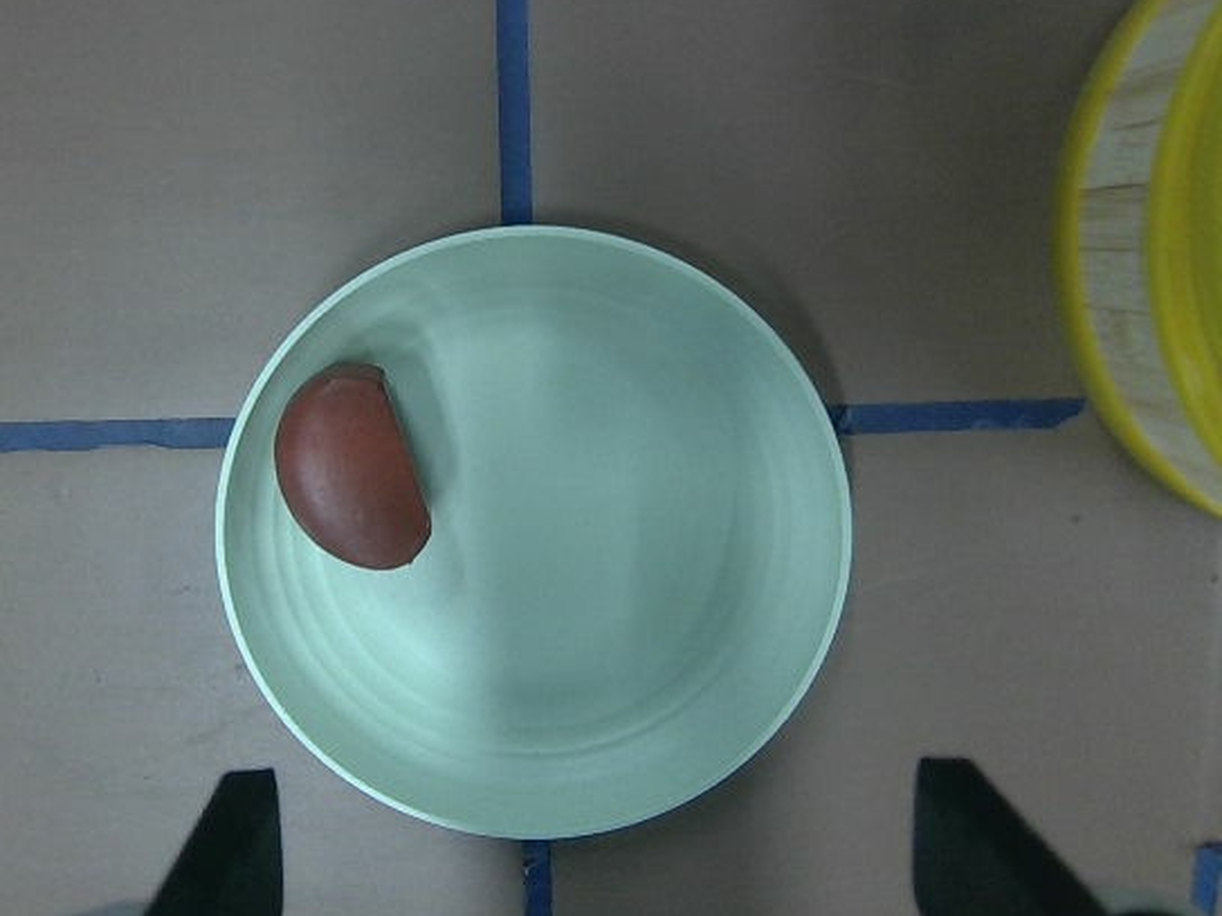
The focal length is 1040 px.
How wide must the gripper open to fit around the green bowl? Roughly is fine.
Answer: 8 inches
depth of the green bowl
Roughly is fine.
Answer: 14 inches
